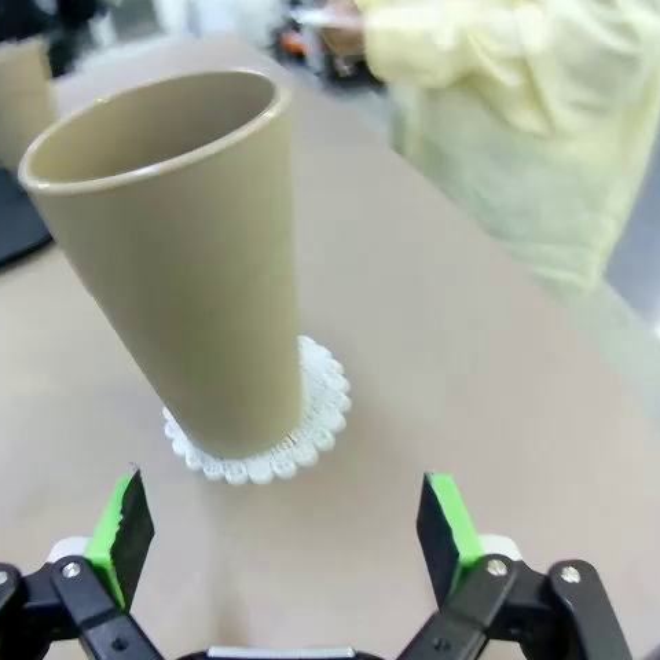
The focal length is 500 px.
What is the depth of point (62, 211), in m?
0.12
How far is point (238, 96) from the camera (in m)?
0.16
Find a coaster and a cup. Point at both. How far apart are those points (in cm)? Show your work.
Coaster: pixel (326, 385), depth ≈ 25.9 cm
Cup: pixel (157, 186), depth ≈ 11.6 cm
Gap across the image ≈ 8.2 cm
Depth gap = 25.9 − 11.6 = 14.3 cm
Total distance = √(gap across the image² + depth gap²) = √(8.2² + 14.3²) = 16.5 cm
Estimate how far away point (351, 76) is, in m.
2.78
